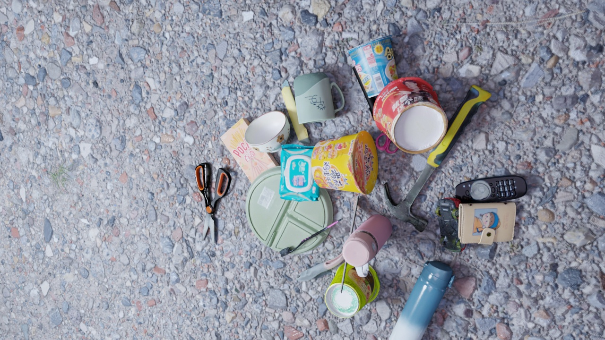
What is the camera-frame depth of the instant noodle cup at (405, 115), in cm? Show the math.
Edge pixels: (411, 76), (411, 153)
Physical size parallel to the image plane ~ 15.4 cm
Size in pixels = 153 - 76 = 77 px
Focal length ~ 430 px
Distance from the camera = focal length * physical size / size in pixels = 430 * 15.4 / 77 = 86.0 cm
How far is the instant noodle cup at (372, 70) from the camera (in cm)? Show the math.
Edge pixels: (358, 45), (377, 95)
Physical size parallel to the image plane ~ 11.4 cm
Size in pixels = sqrt((377 - 358)**2 + (95 - 45)**2) = 53 px
Distance from the camera = focal length * physical size / size in pixels = 430 * 11.4 / 53 = 92.5 cm
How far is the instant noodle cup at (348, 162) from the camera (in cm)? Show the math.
Edge pixels: (311, 163), (378, 163)
Physical size parallel to the image plane ~ 14.8 cm
Size in pixels = 378 - 311 = 67 px
Distance from the camera = focal length * physical size / size in pixels = 430 * 14.8 / 67 = 95.0 cm
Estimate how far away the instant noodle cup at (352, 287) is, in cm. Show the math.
Edge pixels: (325, 291), (379, 291)
Physical size parallel to the image plane ~ 12.3 cm
Size in pixels = 379 - 325 = 54 px
Distance from the camera = focal length * physical size / size in pixels = 430 * 12.3 / 54 = 97.9 cm
